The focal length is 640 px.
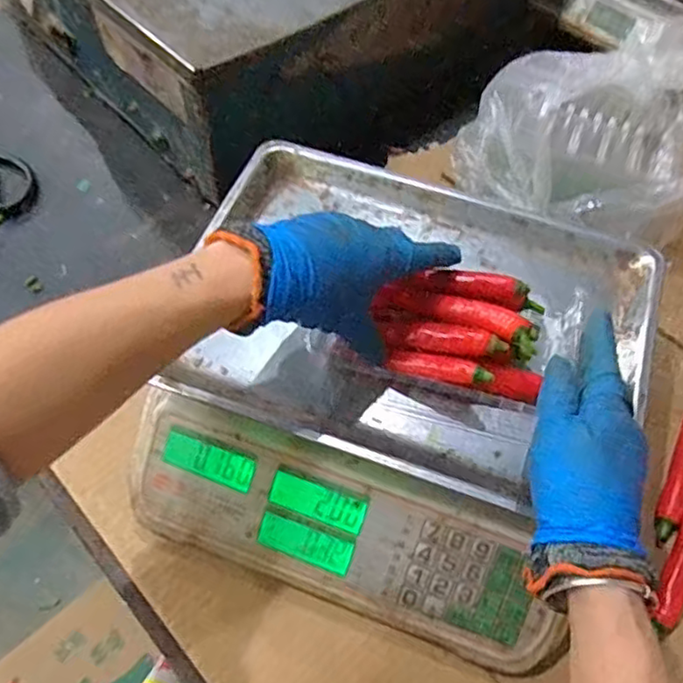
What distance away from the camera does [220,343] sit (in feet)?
1.532

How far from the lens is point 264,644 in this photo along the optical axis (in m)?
0.453

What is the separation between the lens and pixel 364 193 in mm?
534

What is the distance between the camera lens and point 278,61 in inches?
22.58

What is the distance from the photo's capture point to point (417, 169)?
72.4 centimetres

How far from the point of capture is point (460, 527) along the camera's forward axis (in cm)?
42.3

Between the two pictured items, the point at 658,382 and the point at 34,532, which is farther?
the point at 34,532

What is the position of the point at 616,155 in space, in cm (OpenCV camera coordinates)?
(26.8, -18.2, 61.7)

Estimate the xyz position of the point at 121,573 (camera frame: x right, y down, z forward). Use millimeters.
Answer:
(-166, 175, 483)

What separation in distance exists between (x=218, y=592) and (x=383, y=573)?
0.128 m

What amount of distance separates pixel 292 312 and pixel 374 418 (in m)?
0.115

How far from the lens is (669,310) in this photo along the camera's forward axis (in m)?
0.597

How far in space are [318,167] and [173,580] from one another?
13.74 inches

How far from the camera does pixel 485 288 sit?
0.441 metres

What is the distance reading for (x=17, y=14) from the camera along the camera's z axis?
2.540 ft

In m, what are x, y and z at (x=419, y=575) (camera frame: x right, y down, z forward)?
(0.054, 0.160, 0.433)

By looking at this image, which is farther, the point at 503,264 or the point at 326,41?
the point at 326,41

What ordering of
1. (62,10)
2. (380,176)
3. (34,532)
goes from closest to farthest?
1. (380,176)
2. (62,10)
3. (34,532)

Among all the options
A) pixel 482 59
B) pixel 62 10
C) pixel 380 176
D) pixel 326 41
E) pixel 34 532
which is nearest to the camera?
pixel 380 176

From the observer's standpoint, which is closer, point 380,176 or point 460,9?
point 380,176

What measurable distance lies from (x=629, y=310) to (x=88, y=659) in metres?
1.172

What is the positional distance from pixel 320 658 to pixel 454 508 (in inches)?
5.76

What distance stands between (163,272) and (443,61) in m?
0.522
